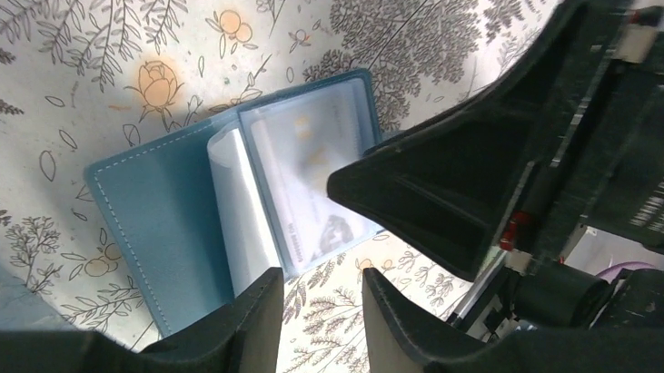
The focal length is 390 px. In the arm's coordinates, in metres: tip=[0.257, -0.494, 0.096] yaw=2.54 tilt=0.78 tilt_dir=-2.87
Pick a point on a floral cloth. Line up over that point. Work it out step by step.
Floral cloth: at (80, 75)
Spot straight below the gripper: (258, 226)
Offset right in the image ≈ -0.067 m
Offset up in the image ≈ 0.071 m
Image right, in the arm's axes = (cos(yaw), sin(yaw)) = (cos(2.54), sin(2.54)) = (-0.824, 0.566)
Image up, in the arm's axes = (-sin(yaw), cos(yaw)) = (-0.566, -0.824)
Move = offset right × image right + offset up × image up = -0.067 × (-0.824, 0.566) + 0.071 × (-0.566, -0.824) = (0.015, -0.096) m
New position = tip + move = (0.257, -0.494) + (0.015, -0.096) = (0.272, -0.590) m
Distance to move = √(0.015² + (-0.096)²) = 0.097 m
Lined up already (within 0.02 m)? 0.097 ≥ 0.02, so no
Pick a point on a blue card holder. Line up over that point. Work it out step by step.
Blue card holder: at (153, 190)
Spot straight below the gripper: (258, 226)
Offset right in the image ≈ -0.046 m
Offset up in the image ≈ 0.023 m
Image right, in the arm's axes = (cos(yaw), sin(yaw)) = (cos(2.54), sin(2.54)) = (-0.824, 0.566)
Image up, in the arm's axes = (-sin(yaw), cos(yaw)) = (-0.566, -0.824)
Move = offset right × image right + offset up × image up = -0.046 × (-0.824, 0.566) + 0.023 × (-0.566, -0.824) = (0.025, -0.045) m
New position = tip + move = (0.257, -0.494) + (0.025, -0.045) = (0.282, -0.539) m
Distance to move = √(0.025² + (-0.045)²) = 0.051 m
Lined up already (within 0.02 m)? 0.051 ≥ 0.02, so no
